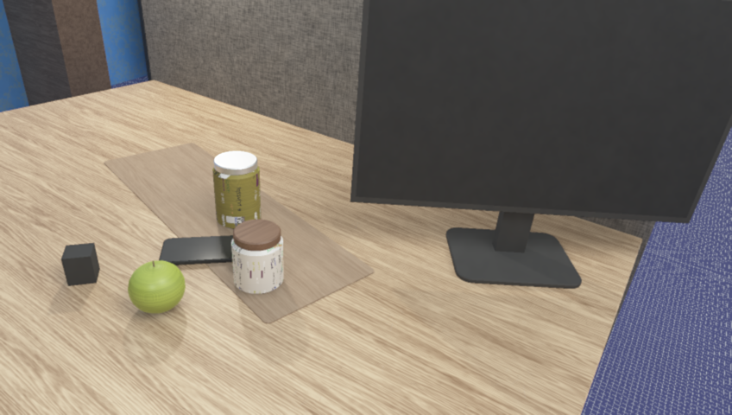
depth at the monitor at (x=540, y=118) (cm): 80
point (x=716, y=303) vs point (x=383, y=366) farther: point (x=716, y=303)
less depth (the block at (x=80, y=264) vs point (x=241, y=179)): block at (x=80, y=264)
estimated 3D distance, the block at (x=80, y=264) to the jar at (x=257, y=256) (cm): 27
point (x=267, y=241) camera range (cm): 75
